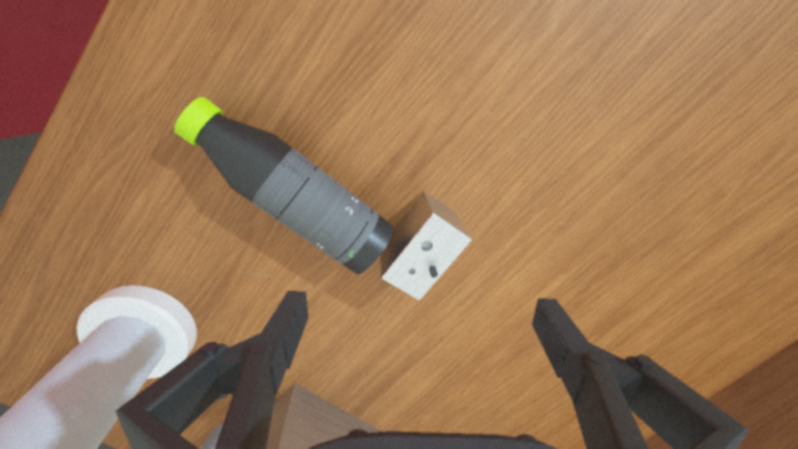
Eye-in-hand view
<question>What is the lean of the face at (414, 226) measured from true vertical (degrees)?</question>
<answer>1°</answer>
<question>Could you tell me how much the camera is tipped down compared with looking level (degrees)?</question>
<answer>66°</answer>
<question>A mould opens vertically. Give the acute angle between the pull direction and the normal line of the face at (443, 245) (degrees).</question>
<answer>0°</answer>
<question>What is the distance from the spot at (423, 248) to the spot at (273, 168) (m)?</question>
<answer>0.12 meters</answer>
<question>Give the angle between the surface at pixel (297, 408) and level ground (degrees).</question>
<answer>90°</answer>
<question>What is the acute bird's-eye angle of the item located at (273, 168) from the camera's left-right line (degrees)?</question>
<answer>41°</answer>
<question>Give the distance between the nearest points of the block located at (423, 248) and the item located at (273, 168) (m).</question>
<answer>0.01 meters</answer>
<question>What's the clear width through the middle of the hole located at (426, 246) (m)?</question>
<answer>0.01 meters</answer>
